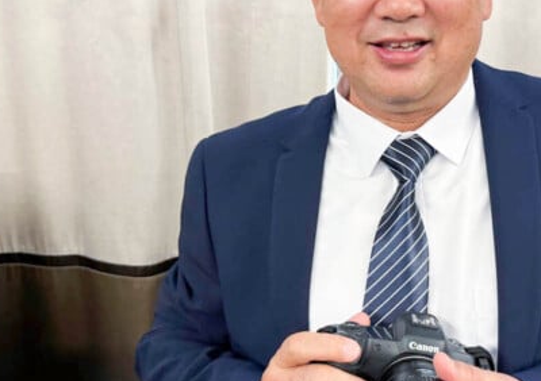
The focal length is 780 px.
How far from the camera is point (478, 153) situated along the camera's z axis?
3.36 feet

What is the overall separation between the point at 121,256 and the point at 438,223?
603mm

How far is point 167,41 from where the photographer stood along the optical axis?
1336 mm

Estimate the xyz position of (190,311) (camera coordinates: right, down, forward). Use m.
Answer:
(-0.11, 0.17, 1.10)

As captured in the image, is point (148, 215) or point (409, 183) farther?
point (148, 215)

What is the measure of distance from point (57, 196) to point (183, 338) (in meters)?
0.43

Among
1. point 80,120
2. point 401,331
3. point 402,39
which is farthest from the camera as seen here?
point 80,120

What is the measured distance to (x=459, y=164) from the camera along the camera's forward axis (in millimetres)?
1012

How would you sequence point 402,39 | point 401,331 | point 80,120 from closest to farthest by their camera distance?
1. point 401,331
2. point 402,39
3. point 80,120

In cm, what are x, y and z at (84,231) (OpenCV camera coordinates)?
(-32, 7, 139)

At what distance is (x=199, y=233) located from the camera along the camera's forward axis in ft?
3.55

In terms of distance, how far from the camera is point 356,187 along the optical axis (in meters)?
1.04

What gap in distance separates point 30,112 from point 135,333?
16.3 inches

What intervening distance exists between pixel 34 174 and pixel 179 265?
39cm

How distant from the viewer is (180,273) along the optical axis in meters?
1.12

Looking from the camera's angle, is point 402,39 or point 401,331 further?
point 402,39

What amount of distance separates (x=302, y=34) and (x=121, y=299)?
552 mm

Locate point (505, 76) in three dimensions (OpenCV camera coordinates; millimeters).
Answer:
(330, -161, 1064)

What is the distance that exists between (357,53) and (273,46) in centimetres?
41

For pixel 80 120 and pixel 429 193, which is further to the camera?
pixel 80 120

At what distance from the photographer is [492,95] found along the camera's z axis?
40.1 inches

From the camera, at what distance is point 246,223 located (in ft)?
3.44

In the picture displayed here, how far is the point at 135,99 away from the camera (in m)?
1.33
